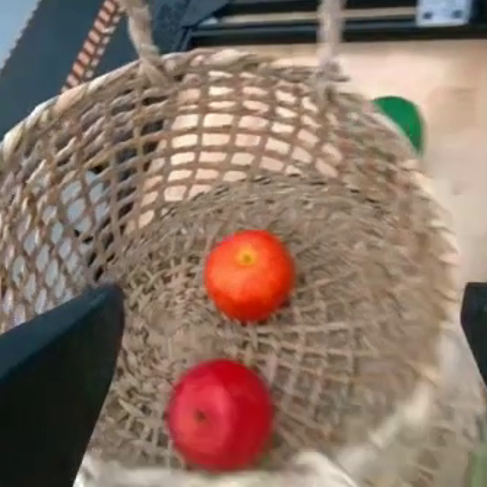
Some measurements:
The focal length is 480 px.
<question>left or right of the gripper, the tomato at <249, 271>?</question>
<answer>Left, that's it.</answer>
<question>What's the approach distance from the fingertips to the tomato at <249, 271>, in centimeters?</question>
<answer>24.5 cm from the fingertips.</answer>
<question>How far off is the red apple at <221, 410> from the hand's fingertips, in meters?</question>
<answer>Roughly 0.248 m.</answer>
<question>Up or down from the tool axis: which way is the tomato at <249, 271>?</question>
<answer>You'd move down.</answer>
